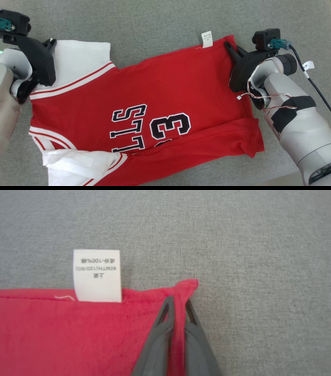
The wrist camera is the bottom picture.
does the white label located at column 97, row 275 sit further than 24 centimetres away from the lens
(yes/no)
No
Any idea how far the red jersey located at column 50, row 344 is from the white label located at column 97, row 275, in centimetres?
Straight line: 5.1 centimetres.
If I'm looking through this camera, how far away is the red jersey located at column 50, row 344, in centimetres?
Roughly 10.2 centimetres from the viewpoint.
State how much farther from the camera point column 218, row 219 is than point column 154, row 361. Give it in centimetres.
8.3 centimetres behind.
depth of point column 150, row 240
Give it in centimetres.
The depth is 13.8 centimetres.
